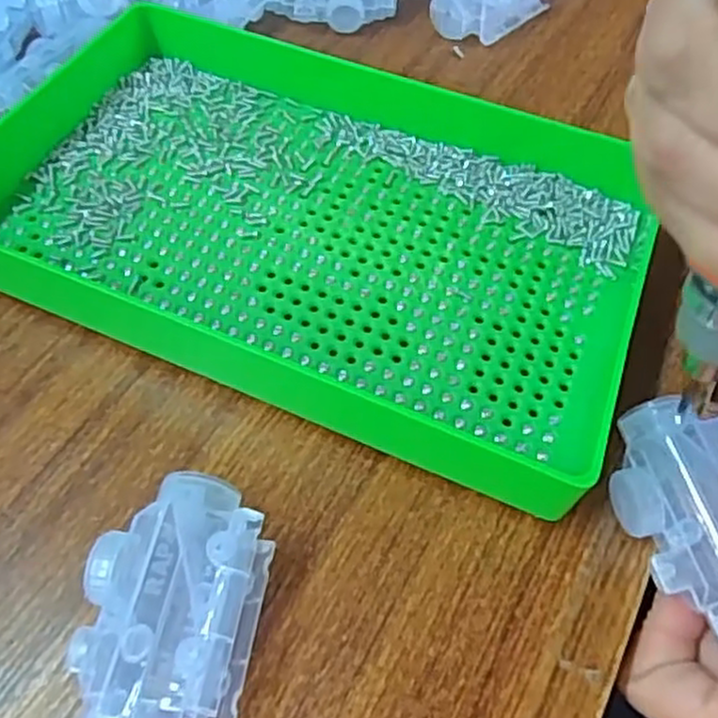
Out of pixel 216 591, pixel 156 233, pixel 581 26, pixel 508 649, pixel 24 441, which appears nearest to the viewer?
pixel 216 591

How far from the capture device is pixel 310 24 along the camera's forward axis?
36.8cm

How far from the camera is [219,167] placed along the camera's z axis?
29.5 cm

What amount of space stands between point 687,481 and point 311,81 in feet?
0.71

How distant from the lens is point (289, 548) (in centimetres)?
23.0

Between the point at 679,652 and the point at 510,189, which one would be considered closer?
the point at 679,652

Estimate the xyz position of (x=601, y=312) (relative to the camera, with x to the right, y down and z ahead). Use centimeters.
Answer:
(8.8, -1.7, 26.6)

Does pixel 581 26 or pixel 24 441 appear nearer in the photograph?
pixel 24 441

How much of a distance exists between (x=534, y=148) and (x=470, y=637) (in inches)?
7.26

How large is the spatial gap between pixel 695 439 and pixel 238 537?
13.9 cm

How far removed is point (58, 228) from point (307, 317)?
4.08 inches

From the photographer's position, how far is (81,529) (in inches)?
9.05

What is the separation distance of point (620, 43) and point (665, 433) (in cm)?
24.7

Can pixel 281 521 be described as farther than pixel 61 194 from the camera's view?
No

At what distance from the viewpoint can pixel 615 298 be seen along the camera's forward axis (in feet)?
0.88

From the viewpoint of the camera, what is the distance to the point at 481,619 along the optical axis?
221 mm

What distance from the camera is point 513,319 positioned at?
0.26 m

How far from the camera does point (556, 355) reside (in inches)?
10.13

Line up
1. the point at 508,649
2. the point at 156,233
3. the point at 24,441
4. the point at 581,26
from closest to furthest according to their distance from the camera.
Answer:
the point at 508,649 < the point at 24,441 < the point at 156,233 < the point at 581,26

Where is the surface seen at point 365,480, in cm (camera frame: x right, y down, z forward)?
(0.2, 3.9, 24.3)

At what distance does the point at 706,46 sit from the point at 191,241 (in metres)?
0.19

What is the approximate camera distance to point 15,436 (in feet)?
0.80

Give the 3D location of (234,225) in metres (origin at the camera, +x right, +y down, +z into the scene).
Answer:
(-0.048, -0.052, 0.279)
